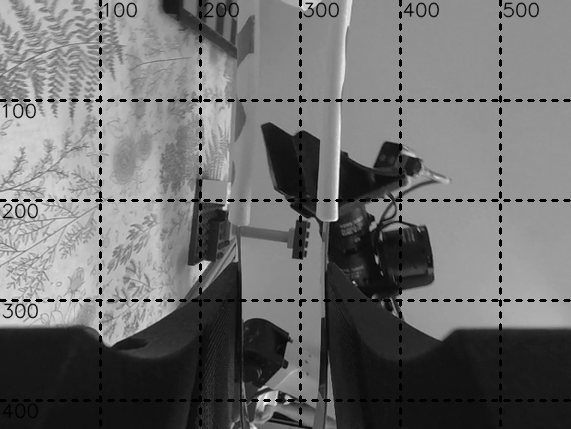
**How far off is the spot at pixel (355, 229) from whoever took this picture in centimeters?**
44.8cm

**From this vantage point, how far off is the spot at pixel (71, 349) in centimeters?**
3.9cm

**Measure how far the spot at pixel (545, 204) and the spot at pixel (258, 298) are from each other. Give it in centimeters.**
62.4cm

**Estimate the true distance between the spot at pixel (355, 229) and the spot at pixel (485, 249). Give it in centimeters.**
47.7cm

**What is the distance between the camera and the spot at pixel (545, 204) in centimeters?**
74.4cm

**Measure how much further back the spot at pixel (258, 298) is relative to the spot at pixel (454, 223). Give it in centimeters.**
14.0cm

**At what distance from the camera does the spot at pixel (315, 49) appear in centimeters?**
71.1cm

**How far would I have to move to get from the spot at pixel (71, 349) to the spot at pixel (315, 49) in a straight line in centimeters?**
74.4cm

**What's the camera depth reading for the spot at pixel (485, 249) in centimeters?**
79.4cm

